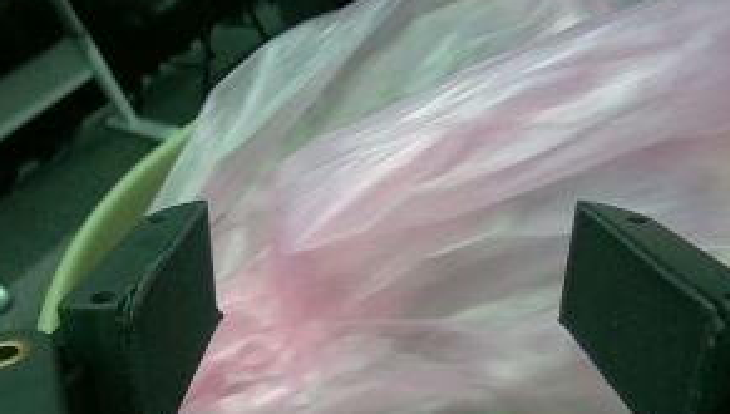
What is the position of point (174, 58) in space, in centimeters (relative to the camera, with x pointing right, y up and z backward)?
(-76.6, 59.2, -216.8)

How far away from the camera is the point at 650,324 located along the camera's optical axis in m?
0.083

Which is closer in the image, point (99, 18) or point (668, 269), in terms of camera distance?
point (668, 269)

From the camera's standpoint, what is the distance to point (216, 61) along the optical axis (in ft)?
6.935

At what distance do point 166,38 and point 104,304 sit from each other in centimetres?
222.7

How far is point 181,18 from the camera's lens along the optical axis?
78.79 inches

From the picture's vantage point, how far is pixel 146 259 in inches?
3.22

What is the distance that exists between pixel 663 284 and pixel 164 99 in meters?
2.187

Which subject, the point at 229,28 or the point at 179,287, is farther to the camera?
the point at 229,28

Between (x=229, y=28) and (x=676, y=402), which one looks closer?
(x=676, y=402)

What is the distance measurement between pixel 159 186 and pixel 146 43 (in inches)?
79.48

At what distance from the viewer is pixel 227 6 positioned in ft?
6.182

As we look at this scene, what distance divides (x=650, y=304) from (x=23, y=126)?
219.9 centimetres

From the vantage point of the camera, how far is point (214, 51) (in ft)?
7.140

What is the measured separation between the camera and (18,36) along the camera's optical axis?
1.711 metres

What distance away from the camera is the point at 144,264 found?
8.0 cm

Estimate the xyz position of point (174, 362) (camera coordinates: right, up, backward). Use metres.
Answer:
(-0.030, -0.025, -0.083)

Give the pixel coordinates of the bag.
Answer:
(465,242)
